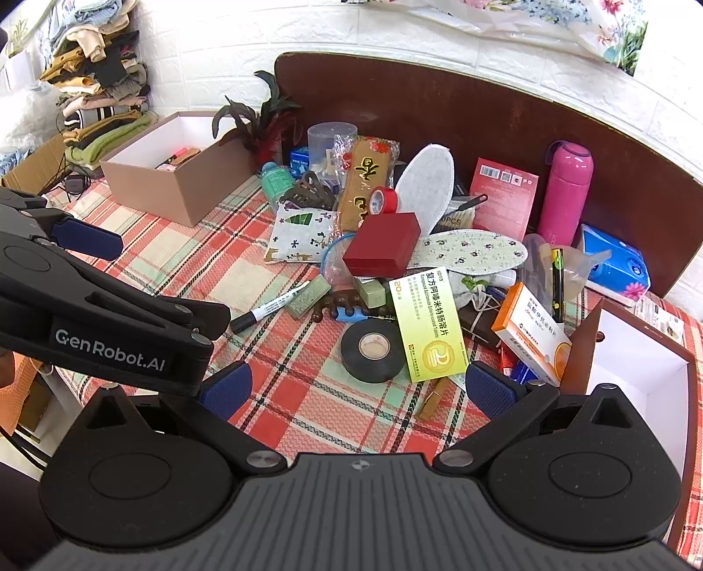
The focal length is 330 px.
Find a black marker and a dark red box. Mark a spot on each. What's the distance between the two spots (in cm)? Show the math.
Black marker: at (268, 308), depth ≈ 40.9 cm
Dark red box: at (383, 244), depth ≈ 37.6 cm
Difference across the image ≈ 16.2 cm
Depth difference = 40.9 - 37.6 = 3.3 cm
Straight-line distance = √(difference across the image² + depth difference²) = √(16.2² + 3.3²) = 16.5 cm
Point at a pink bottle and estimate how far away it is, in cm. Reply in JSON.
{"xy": [565, 193], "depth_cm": 38.7}
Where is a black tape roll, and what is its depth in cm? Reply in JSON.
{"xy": [372, 349], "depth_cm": 38.2}
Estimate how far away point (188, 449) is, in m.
0.054
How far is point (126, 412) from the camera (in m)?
0.062
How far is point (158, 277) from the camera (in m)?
0.459
